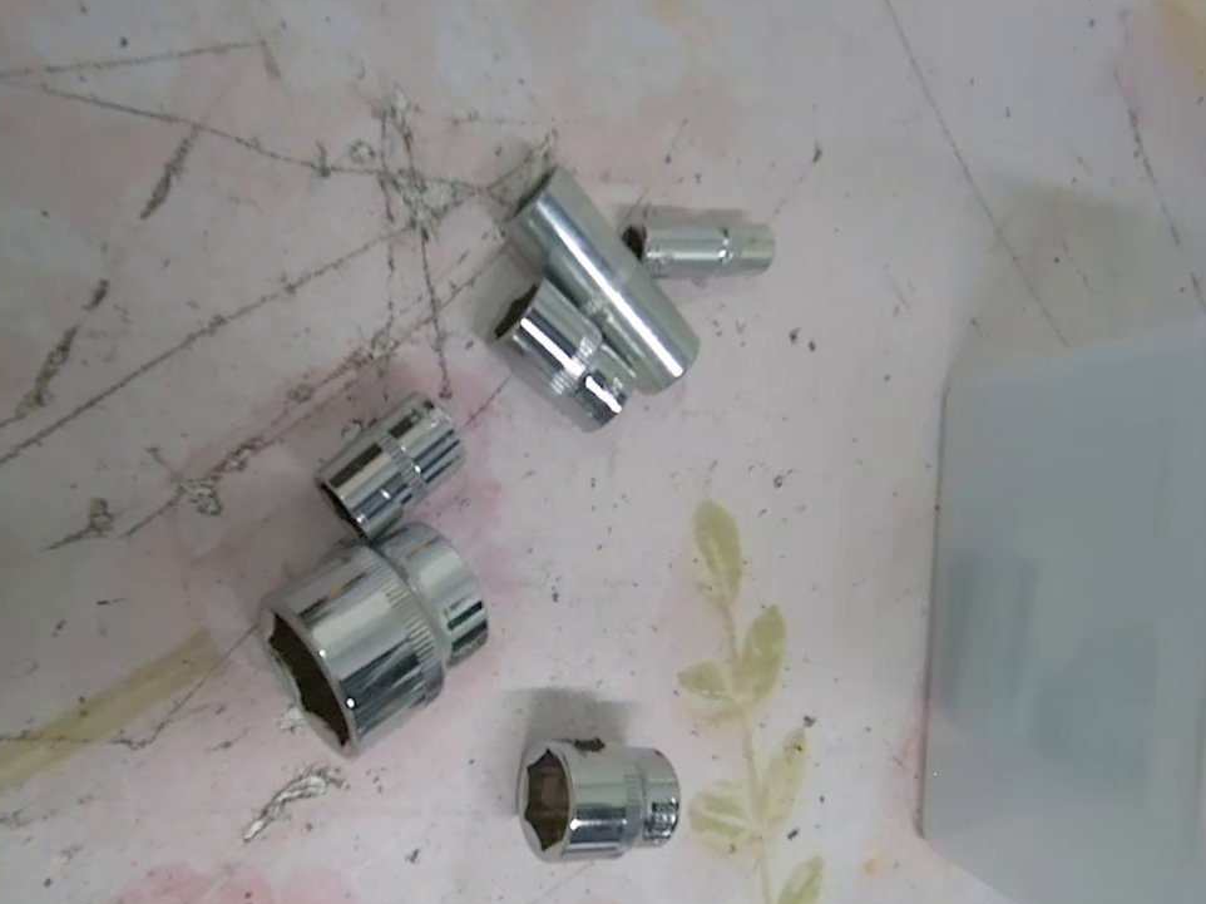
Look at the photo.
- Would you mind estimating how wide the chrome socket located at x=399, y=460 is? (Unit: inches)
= 0.6
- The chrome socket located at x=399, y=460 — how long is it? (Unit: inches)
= 1.0
